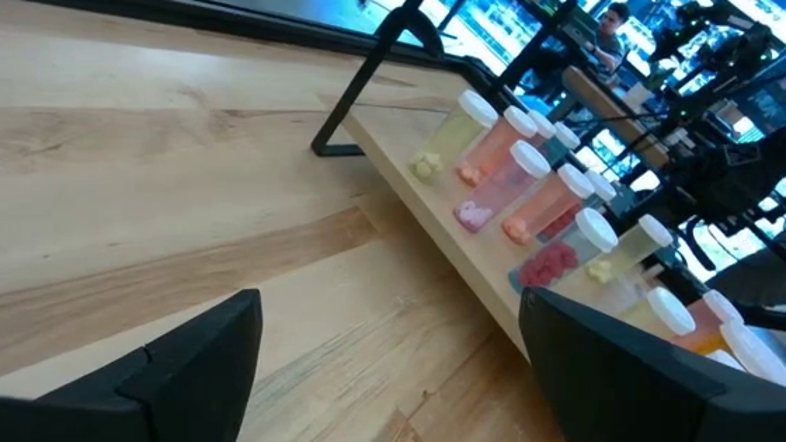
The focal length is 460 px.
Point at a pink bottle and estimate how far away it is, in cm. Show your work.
Pixel: (524, 169)
Edges: (458, 218), (538, 153)
Size in the image = sqrt((538 - 458)^2 + (218 - 153)^2) = 103 px
Actual size ≈ 6.3 cm
Depth = focal length * actual size / size in the image = 460 * 6.3 / 103 = 28.1 cm
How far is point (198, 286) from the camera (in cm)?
21.3
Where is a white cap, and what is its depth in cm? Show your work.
Pixel: (593, 225)
Edges: (579, 212), (614, 246)
Size in the image = sqrt((614 - 579)^2 + (246 - 212)^2) = 49 px
Actual size ≈ 2.6 cm
Depth = focal length * actual size / size in the image = 460 * 2.6 / 49 = 24.4 cm
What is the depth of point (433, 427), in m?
0.235
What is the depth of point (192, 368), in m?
0.070
